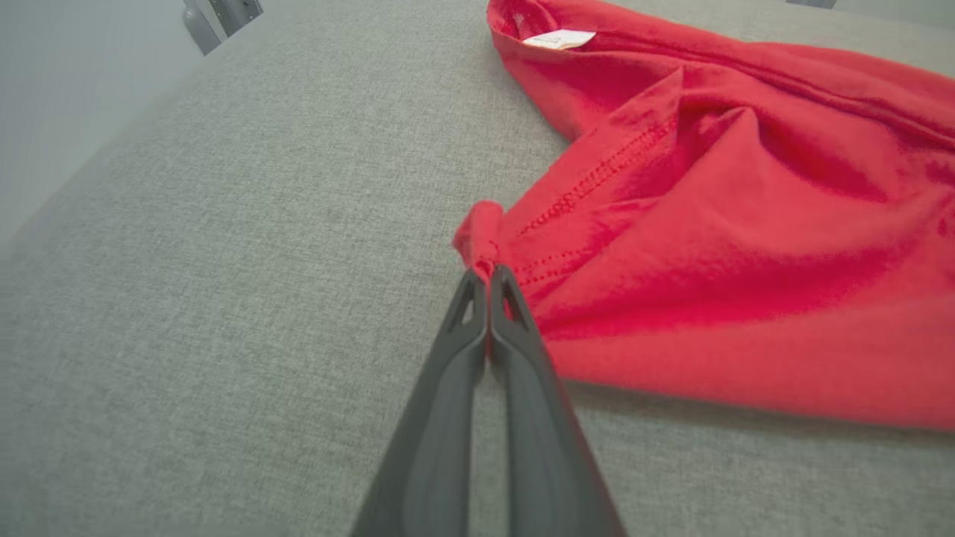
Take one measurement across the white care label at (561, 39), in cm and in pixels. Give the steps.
Physical span ≈ 3.5 cm
Edges: (526, 39), (590, 39)
Span in pixels = 590 - 526 = 64 px
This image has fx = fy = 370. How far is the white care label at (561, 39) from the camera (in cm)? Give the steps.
Distance from the camera = focal length * physical span / span in pixels = 370 * 3.5 / 64 = 20.2 cm
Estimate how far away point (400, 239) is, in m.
0.158
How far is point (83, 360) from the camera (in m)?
0.141
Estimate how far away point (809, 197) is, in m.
0.138
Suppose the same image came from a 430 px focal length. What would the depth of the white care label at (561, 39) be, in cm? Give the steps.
Distance from the camera = focal length * physical span / span in pixels = 430 * 3.5 / 64 = 23.5 cm
